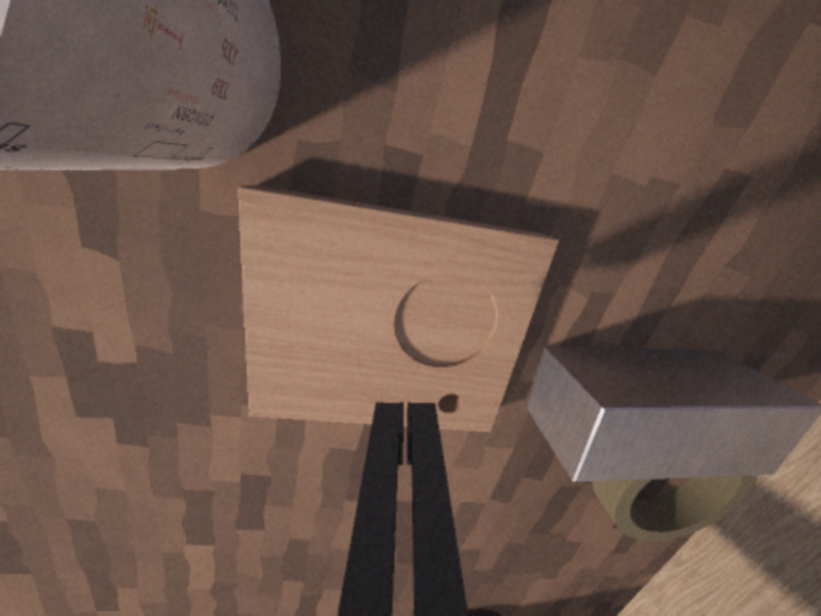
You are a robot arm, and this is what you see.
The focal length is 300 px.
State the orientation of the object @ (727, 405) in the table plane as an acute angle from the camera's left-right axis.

approx. 4°

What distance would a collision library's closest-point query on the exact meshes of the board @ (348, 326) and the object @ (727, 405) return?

approx. 2.4 cm

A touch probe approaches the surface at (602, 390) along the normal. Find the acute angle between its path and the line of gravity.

approx. 90°

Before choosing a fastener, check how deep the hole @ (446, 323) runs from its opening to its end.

approx. 0.3 cm

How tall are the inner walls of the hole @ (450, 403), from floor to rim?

approx. 1.2 cm

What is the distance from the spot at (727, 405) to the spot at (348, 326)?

approx. 17.4 cm

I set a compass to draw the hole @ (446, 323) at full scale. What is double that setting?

approx. 5.0 cm

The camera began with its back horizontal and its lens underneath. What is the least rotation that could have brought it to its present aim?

approx. 24°

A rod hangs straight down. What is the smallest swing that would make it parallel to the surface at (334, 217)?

approx. 90°

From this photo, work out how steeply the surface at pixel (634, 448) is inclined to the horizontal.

approx. 0°

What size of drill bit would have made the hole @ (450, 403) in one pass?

approx. 1.3 cm

